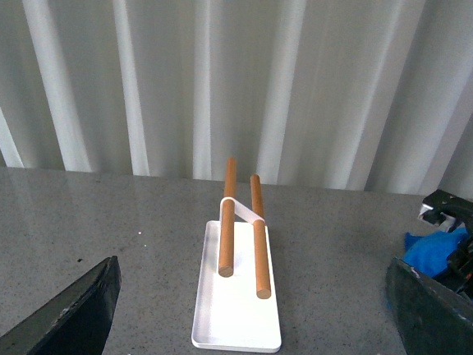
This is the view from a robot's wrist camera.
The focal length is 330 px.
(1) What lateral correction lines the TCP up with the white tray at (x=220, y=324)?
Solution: Left 0.008 metres
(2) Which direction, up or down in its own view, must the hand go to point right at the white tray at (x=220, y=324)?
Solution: Down
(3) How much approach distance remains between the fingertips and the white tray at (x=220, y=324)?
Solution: About 0.202 metres
